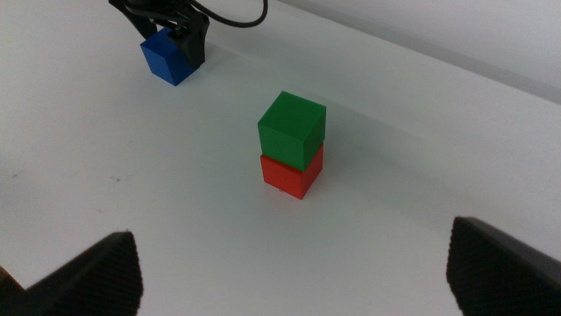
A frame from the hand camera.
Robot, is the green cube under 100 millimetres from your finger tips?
No

